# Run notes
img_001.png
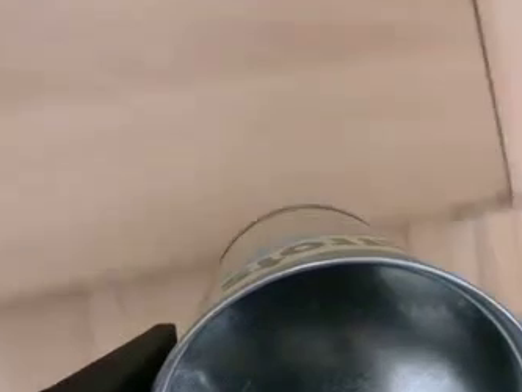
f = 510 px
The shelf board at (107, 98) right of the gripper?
Nope.
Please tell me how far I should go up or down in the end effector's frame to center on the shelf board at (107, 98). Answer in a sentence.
The end-effector-frame vertical offset from the gripper line to the shelf board at (107, 98) comes out to 4.3 centimetres up.
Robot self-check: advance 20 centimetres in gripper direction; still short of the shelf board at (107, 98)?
Nope.
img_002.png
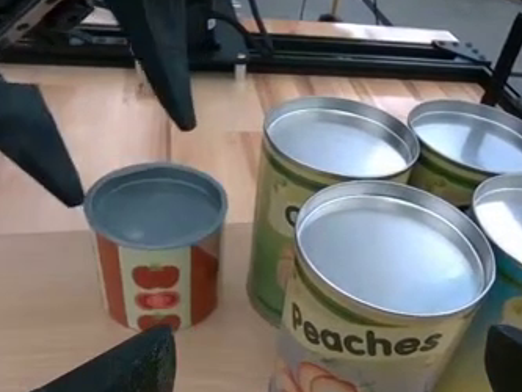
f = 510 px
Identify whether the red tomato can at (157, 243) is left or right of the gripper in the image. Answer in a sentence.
In the photo, the red tomato can at (157, 243) is found to the left of the gripper.
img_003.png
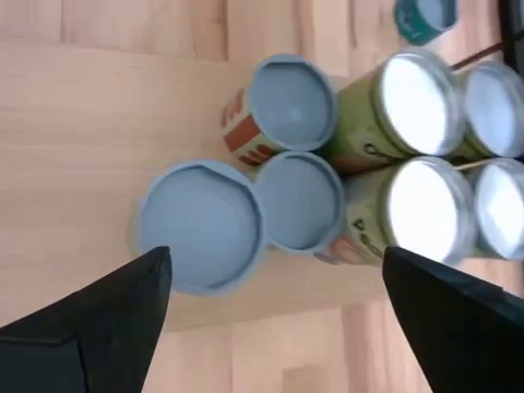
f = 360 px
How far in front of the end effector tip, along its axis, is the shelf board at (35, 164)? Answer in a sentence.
Ignoring sideways offset, the shelf board at (35, 164) is ahead of the fingertips along the tool axis by 11.7 centimetres.
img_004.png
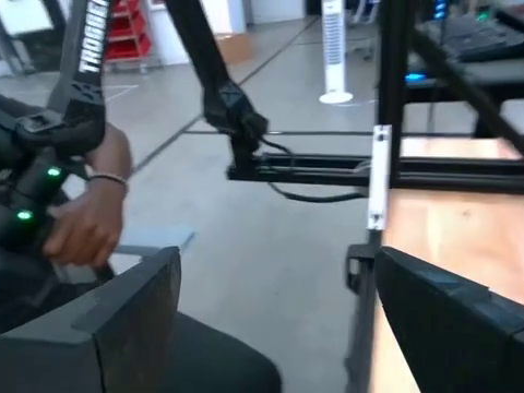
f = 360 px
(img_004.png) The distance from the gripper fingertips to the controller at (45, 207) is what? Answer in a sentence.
Measured at the fingertips, my distance to the controller at (45, 207) is 33.3 centimetres.
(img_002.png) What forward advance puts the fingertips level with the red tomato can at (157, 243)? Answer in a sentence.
The approach depth from the fingertips to the red tomato can at (157, 243) is about 11.4 centimetres.
